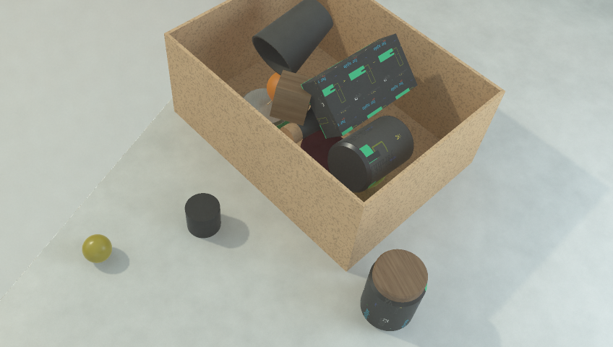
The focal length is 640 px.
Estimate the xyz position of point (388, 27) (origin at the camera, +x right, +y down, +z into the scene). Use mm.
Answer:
(130, -232, 1014)

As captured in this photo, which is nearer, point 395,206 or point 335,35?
point 395,206

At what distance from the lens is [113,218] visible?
937mm

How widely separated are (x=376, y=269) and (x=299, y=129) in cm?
22.6

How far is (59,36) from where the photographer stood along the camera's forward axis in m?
2.045

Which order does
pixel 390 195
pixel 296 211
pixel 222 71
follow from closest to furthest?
pixel 390 195 < pixel 296 211 < pixel 222 71

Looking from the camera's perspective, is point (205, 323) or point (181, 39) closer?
point (205, 323)

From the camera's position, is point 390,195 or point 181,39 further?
point 181,39

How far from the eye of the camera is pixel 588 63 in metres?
1.217

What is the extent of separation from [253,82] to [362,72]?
11.02 inches

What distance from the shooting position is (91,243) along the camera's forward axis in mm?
866

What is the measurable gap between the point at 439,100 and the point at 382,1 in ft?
1.150

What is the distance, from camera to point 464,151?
967mm

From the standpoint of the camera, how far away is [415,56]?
3.298ft

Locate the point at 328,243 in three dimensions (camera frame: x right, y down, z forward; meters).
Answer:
(0.031, 0.100, 0.908)

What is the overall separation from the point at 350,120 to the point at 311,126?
0.061 m

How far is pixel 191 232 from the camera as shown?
36.53 inches

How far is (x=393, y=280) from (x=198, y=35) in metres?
0.477

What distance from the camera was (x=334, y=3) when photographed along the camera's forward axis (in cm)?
108.1

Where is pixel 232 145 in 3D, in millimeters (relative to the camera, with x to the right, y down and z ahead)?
(-112, -42, 969)

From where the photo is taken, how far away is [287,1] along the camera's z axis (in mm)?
1091

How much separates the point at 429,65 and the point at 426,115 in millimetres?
100

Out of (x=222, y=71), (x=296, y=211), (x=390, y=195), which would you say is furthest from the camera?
(x=222, y=71)
